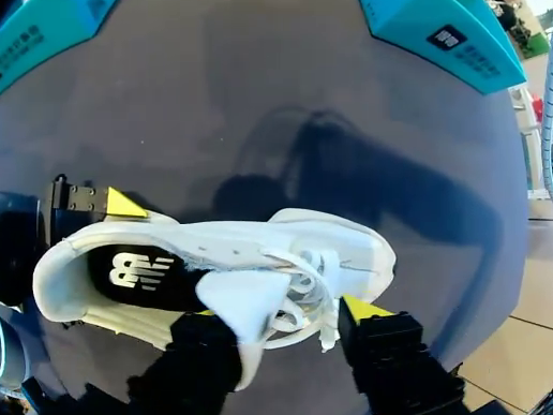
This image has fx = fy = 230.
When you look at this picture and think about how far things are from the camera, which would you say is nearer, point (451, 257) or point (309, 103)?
point (309, 103)

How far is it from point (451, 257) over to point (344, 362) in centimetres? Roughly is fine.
23 centimetres

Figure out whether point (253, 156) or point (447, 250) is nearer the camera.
point (253, 156)

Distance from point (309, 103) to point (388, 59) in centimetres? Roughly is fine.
17 centimetres

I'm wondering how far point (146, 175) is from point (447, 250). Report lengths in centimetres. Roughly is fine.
40 centimetres

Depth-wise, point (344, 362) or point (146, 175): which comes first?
point (146, 175)

